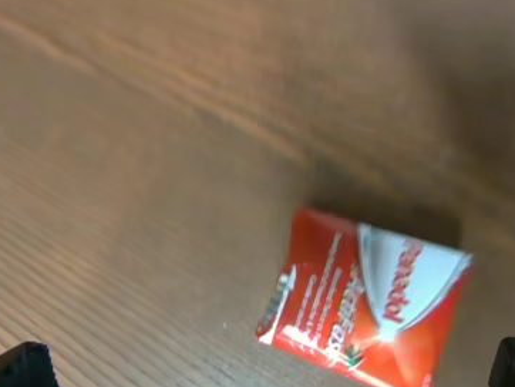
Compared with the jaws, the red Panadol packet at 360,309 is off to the right.
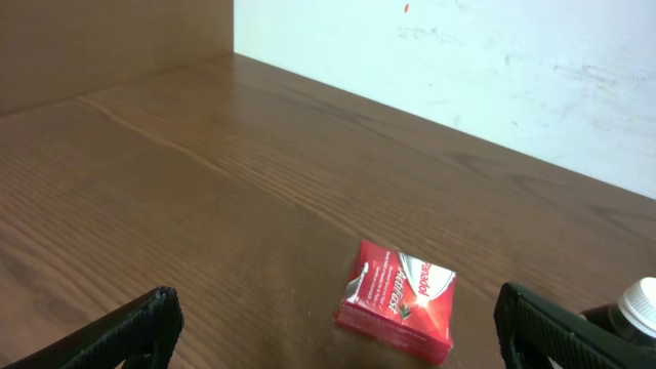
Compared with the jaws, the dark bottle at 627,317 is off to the right.
